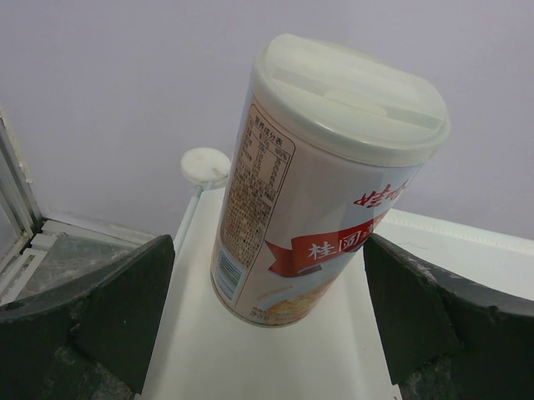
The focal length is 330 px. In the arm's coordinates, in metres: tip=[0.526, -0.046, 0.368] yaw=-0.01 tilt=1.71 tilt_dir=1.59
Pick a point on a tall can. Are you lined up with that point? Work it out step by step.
Tall can: pixel (340, 128)
Spot straight below the gripper: (267, 241)
Error right in the image ≈ 0.005 m
Error up in the image ≈ -0.020 m (as if seen from straight overhead; perspective puts the point's pixel above the landing spot)
Image right, in the arm's axes = (cos(yaw), sin(yaw)) = (cos(-0.01), sin(-0.01)) = (1.000, -0.010)
Image up, in the arm's axes = (-sin(yaw), cos(yaw)) = (0.010, 1.000)
Move = error right × image right + error up × image up = 0.005 × (1.000, -0.010) + (-0.020) × (0.010, 1.000) = (0.005, -0.020) m
Goal = tip + move = (0.526, -0.046) + (0.005, -0.020) = (0.531, -0.066) m
Length of the move = √(0.005² + (-0.020)²) = 0.021 m
Lined up (within 0.02 m)? 0.021 ≥ 0.02, so no
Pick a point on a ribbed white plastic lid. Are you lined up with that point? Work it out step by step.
Ribbed white plastic lid: pixel (368, 112)
Spot straight below the gripper: (267, 241)
Error right in the image ≈ 0.015 m
Error up in the image ≈ -0.010 m (as if seen from straight overhead; perspective puts the point's pixel above the landing spot)
Image right, in the arm's axes = (cos(yaw), sin(yaw)) = (cos(-0.01), sin(-0.01)) = (1.000, -0.010)
Image up, in the arm's axes = (-sin(yaw), cos(yaw)) = (0.010, 1.000)
Move = error right × image right + error up × image up = 0.015 × (1.000, -0.010) + (-0.010) × (0.010, 1.000) = (0.015, -0.010) m
Goal = tip + move = (0.526, -0.046) + (0.015, -0.010) = (0.541, -0.056) m
Length of the move = √(0.015² + (-0.010)²) = 0.018 m
Lined up (within 0.02 m)? 0.018 < 0.02, so yes
